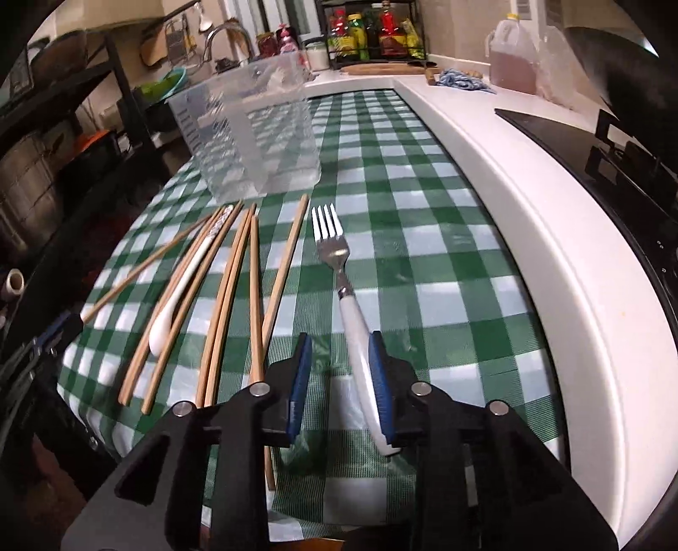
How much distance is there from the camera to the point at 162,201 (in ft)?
1.156

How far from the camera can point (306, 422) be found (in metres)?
0.128

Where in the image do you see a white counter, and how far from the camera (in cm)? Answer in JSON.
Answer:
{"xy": [530, 237], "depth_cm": 12.9}

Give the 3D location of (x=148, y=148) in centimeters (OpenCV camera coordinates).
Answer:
(-66.6, -45.2, 64.2)

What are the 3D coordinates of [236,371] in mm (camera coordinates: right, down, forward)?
(-68, 62, 154)

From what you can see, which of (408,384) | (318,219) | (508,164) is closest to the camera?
(408,384)

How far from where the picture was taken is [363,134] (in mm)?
369

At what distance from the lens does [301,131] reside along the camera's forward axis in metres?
0.237

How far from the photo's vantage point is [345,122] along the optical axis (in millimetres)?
422

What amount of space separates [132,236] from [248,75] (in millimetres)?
289

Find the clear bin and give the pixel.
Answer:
[254, 140]

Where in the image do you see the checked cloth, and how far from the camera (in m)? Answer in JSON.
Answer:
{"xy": [424, 237], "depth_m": 0.203}

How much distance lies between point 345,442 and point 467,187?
10.16 inches

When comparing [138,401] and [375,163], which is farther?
[375,163]

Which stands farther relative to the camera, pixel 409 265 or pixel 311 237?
pixel 311 237

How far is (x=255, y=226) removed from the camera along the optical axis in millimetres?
243

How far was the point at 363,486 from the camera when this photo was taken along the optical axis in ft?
0.328

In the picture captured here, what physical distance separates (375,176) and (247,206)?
14.9cm

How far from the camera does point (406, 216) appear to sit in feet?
0.730

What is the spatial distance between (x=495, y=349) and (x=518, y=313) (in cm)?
3.4
